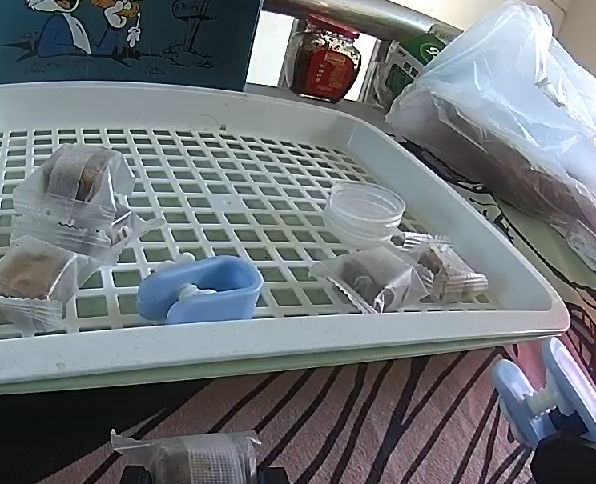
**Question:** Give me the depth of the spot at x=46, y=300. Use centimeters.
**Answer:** 13.8 centimetres

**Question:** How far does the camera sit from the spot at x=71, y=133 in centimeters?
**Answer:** 28.9 centimetres

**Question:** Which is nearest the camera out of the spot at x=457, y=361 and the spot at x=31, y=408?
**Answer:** the spot at x=31, y=408

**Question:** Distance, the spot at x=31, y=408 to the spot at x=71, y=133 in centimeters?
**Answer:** 20.8 centimetres

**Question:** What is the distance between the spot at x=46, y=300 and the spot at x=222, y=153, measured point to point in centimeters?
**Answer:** 19.8 centimetres

